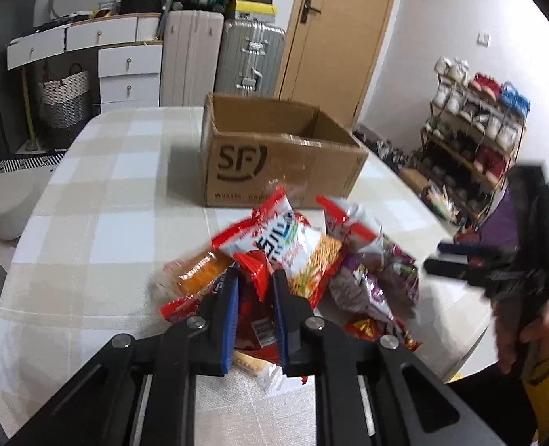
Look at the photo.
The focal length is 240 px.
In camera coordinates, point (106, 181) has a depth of 33 centimeters.
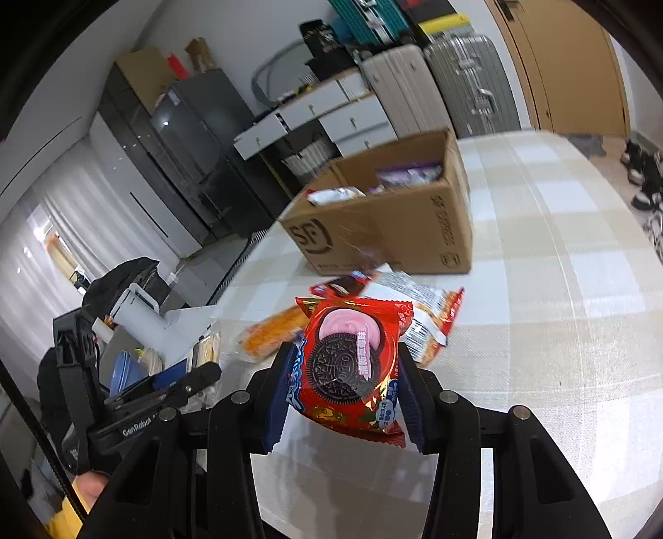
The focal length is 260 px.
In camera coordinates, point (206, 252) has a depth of 296 centimeters.
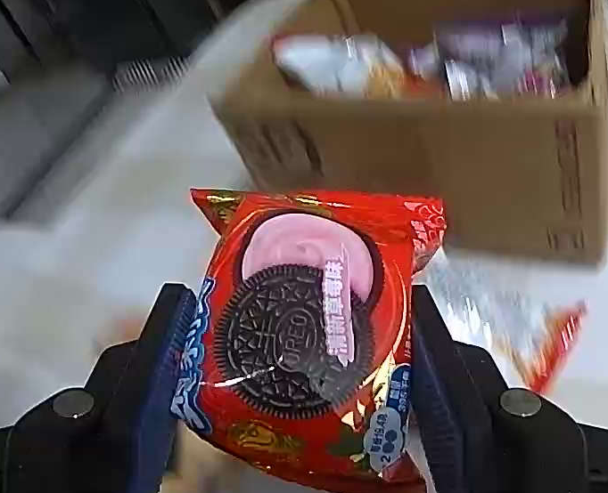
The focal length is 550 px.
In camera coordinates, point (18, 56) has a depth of 263 centimeters.
